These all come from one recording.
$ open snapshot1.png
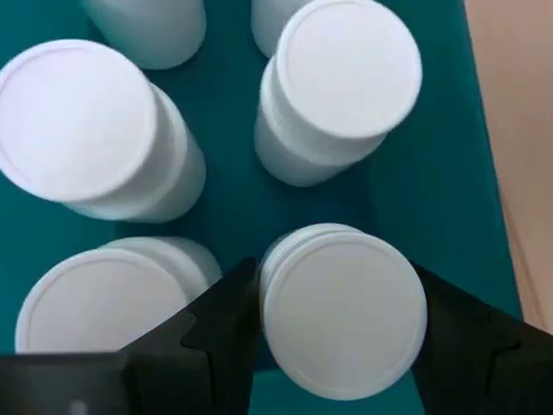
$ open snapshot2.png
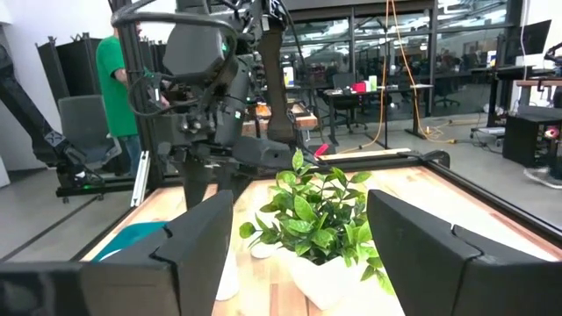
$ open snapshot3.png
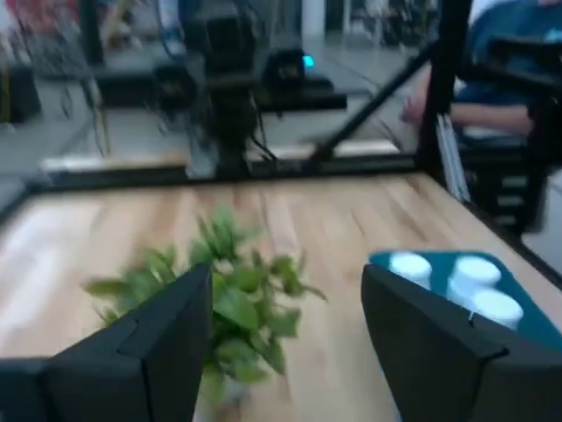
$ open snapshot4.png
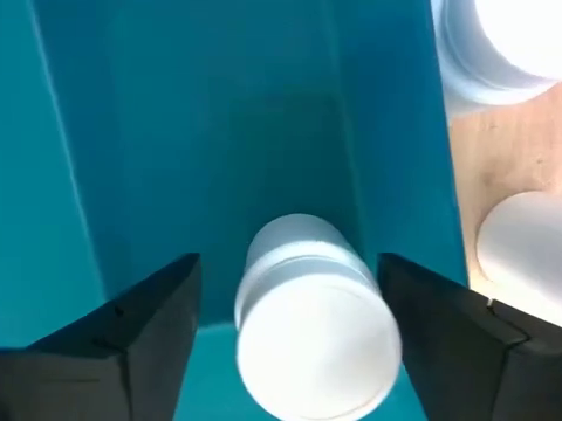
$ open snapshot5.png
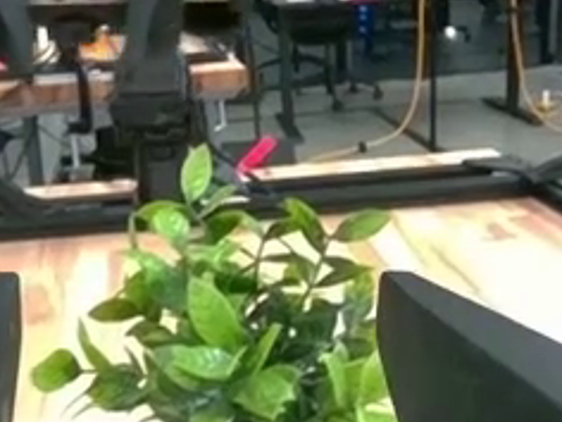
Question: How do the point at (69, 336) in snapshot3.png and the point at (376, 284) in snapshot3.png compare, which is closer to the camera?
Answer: the point at (376, 284) in snapshot3.png

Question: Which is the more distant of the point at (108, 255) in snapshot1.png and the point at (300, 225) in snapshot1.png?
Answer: the point at (300, 225) in snapshot1.png

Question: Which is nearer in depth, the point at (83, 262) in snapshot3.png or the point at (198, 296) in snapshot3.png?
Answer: the point at (198, 296) in snapshot3.png

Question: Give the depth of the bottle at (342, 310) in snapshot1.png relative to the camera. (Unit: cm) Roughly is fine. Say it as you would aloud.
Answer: eight centimetres

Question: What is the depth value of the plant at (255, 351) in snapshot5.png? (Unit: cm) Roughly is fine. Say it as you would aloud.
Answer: thirty-one centimetres

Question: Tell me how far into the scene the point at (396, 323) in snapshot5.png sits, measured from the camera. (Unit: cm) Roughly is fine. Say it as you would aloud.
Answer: eleven centimetres

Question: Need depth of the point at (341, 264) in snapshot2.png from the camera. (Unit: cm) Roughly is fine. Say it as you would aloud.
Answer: thirty-one centimetres

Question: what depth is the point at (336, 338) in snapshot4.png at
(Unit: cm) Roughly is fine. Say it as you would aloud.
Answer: eight centimetres

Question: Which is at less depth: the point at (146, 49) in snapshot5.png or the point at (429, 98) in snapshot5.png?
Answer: the point at (146, 49) in snapshot5.png

